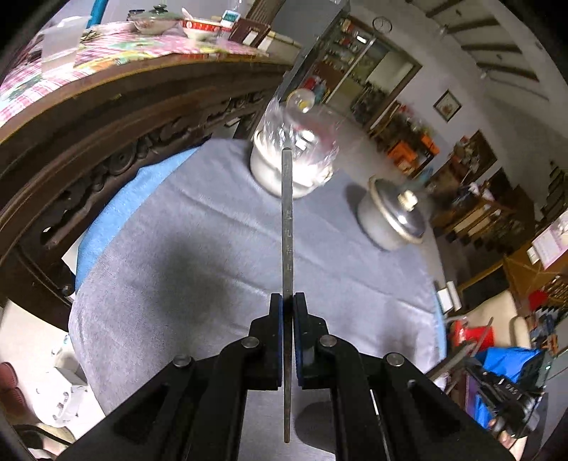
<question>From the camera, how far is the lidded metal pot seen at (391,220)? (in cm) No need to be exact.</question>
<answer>About 46 cm</answer>
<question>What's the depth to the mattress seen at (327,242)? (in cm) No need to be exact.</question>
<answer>No mattress visible</answer>
